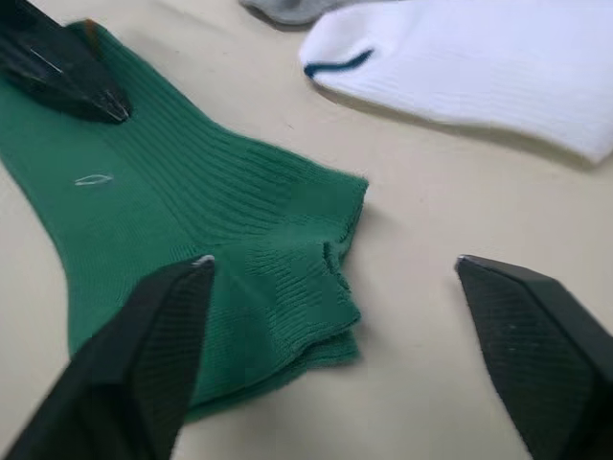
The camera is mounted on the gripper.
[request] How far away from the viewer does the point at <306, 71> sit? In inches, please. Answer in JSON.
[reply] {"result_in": 7.2}
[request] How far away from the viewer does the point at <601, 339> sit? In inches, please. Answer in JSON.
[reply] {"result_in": 2.4}
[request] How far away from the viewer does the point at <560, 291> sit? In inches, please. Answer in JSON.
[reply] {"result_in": 2.8}
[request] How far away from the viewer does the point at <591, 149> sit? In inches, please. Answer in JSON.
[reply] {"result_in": 5.5}
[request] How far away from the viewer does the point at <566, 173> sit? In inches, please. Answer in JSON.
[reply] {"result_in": 5.5}
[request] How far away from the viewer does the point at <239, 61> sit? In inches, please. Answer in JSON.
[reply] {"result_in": 8.3}
